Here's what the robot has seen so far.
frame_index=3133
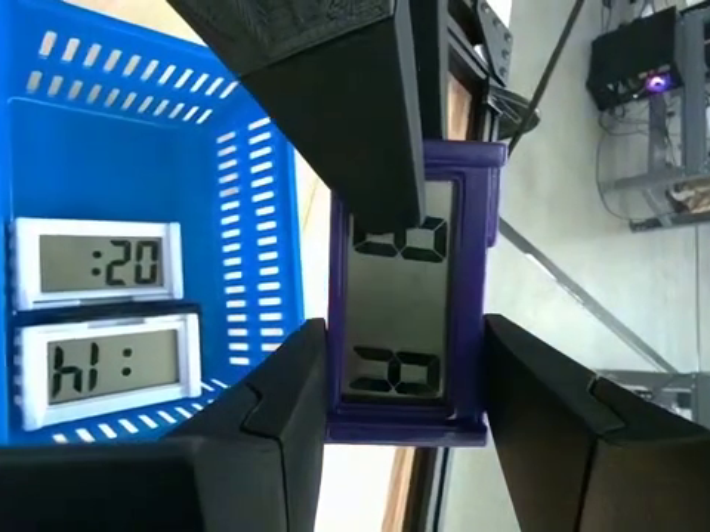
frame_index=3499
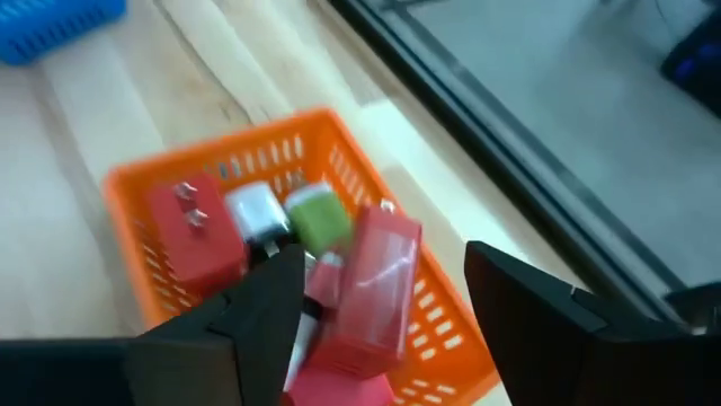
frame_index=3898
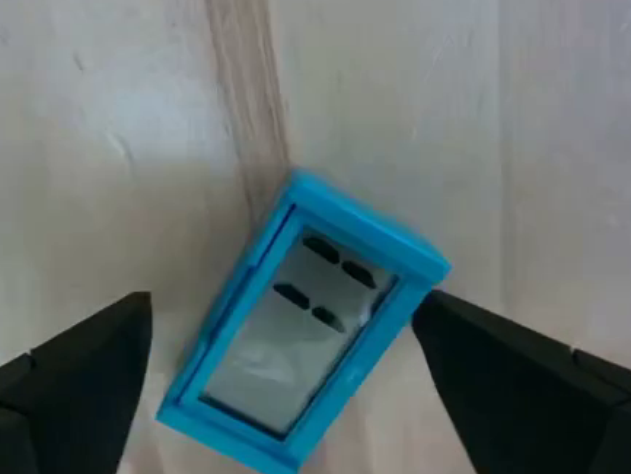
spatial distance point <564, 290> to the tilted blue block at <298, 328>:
60 mm
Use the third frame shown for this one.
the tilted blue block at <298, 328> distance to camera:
97 mm
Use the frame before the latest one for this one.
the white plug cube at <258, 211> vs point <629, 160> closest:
the white plug cube at <258, 211>
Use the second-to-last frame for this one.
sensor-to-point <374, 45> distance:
319 mm
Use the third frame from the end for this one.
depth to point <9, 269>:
182 mm
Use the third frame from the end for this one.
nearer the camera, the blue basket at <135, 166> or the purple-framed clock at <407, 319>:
the purple-framed clock
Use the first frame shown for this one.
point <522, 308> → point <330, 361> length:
2171 mm
